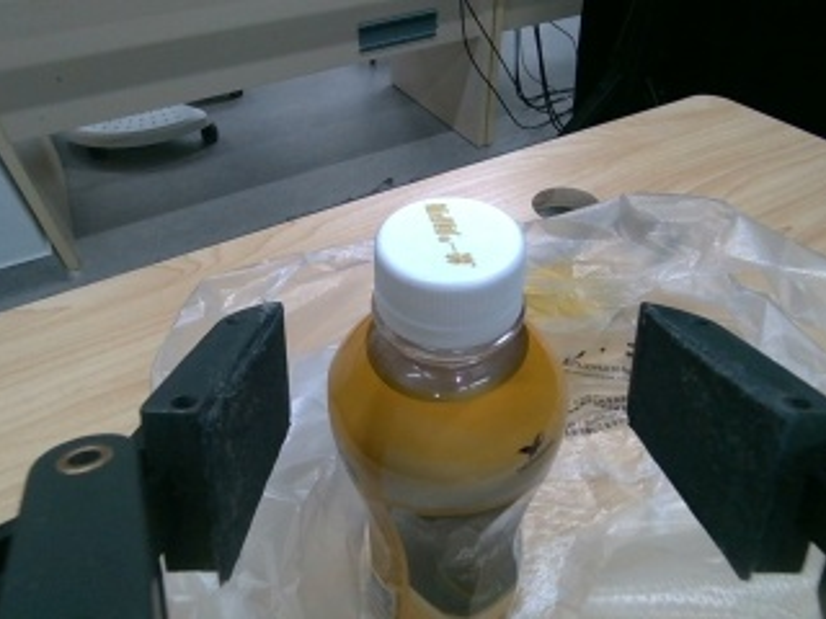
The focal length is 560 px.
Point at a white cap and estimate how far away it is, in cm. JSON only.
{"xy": [450, 243], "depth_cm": 10.7}
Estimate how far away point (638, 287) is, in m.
0.255
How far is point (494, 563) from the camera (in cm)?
16.2
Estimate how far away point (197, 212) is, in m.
1.487
